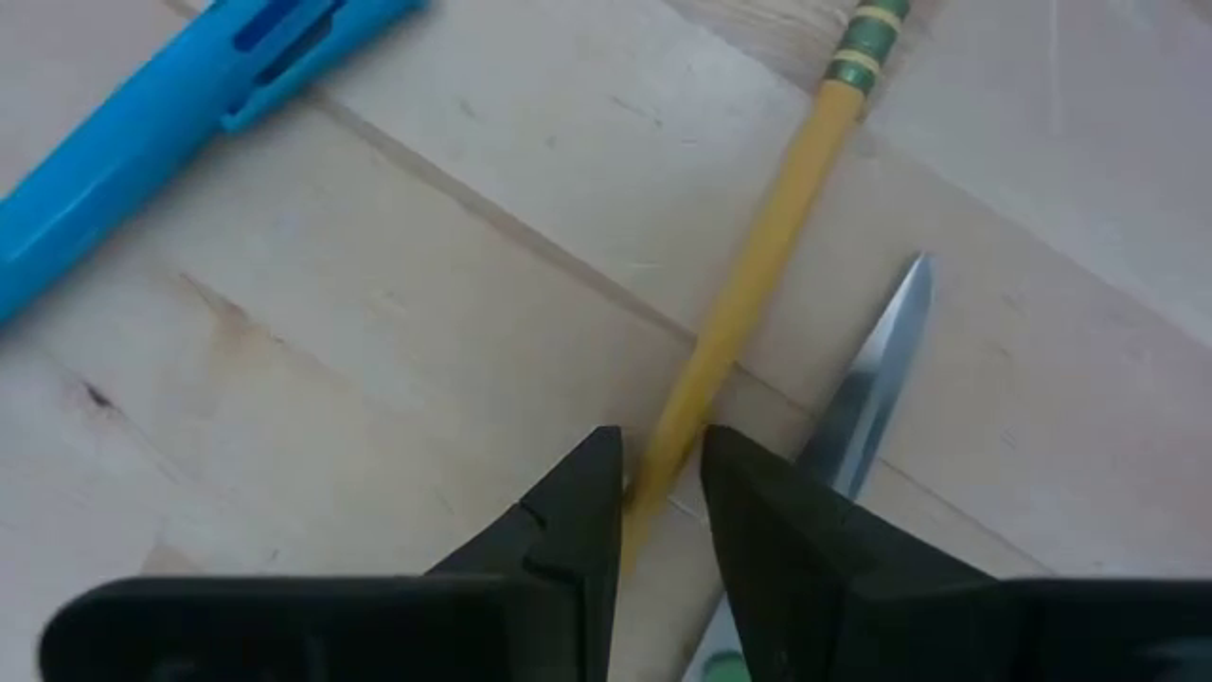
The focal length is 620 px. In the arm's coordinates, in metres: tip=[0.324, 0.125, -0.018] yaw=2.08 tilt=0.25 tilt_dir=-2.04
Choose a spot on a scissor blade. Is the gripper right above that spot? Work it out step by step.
Scissor blade: pixel (872, 379)
Spot straight below the gripper: (665, 448)
Offset right in the image ≈ 0.035 m
Offset up in the image ≈ 0.014 m
Image right, in the arm's axes = (cos(yaw), sin(yaw)) = (cos(2.08), sin(2.08)) = (-0.487, 0.873)
Image up, in the arm's axes = (-sin(yaw), cos(yaw)) = (-0.873, -0.487)
Move = offset right × image right + offset up × image up = 0.035 × (-0.487, 0.873) + 0.014 × (-0.873, -0.487) = (-0.029, 0.024) m
Goal = tip + move = (0.324, 0.125) + (-0.029, 0.024) = (0.295, 0.149) m
Length of the move = √((-0.029)² + 0.024²) = 0.038 m
Lined up (within 0.02 m)? 0.038 ≥ 0.02, so no
